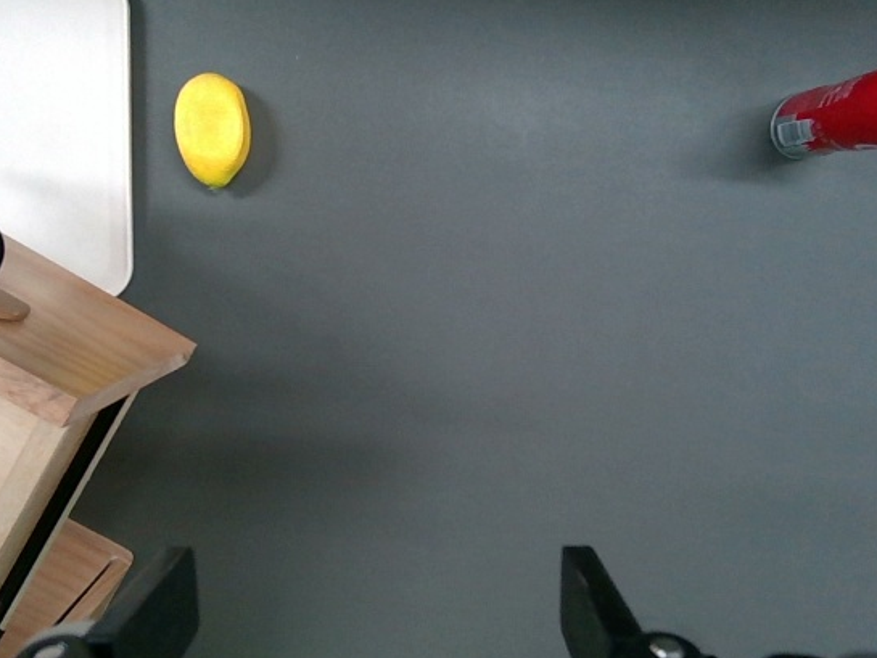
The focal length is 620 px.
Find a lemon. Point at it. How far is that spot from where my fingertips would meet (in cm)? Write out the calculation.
Where the fingertips would meet: at (372, 557), depth ≈ 15.5 cm
Lemon: at (213, 119), depth ≈ 47.3 cm
Forward = object depth - fingertip depth = 47.3 - 15.5 = 31.8 cm
Right of the fingertips ≈ -14.2 cm
Down from the fingertips ≈ -22.6 cm
Total distance = sqrt(forward^2 + right^2 + down^2) = sqrt(31.8^2 + (-14.2)^2 + (-22.6)^2) = 41.5 cm
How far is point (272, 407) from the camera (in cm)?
56.4
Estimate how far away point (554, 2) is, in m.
0.49
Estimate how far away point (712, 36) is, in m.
0.50
